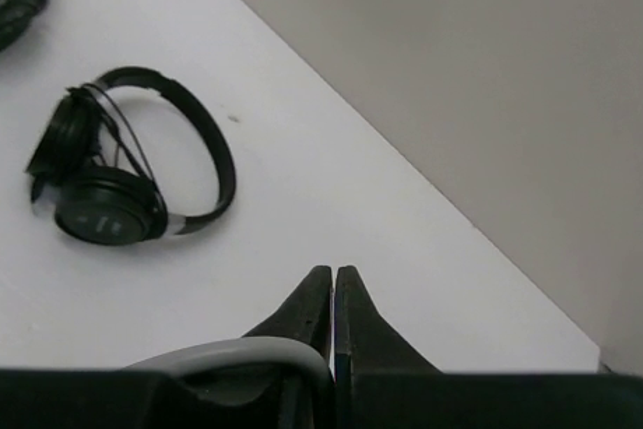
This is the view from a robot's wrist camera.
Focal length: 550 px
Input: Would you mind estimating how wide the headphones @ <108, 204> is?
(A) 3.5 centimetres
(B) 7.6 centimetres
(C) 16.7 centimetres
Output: C
